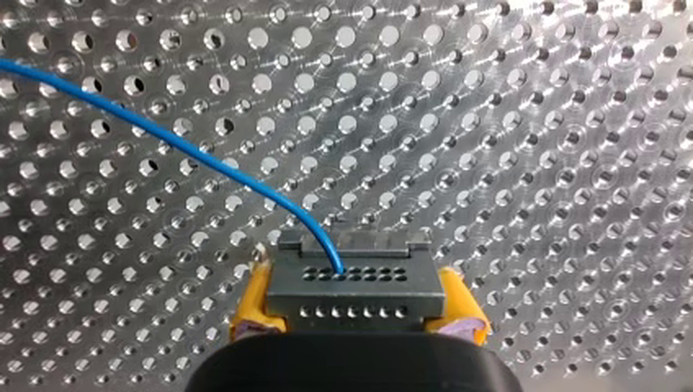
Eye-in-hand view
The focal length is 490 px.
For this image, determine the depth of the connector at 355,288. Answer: 115mm
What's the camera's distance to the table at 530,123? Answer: 243mm
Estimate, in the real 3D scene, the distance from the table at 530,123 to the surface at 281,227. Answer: 136mm
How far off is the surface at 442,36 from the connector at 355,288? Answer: 155mm
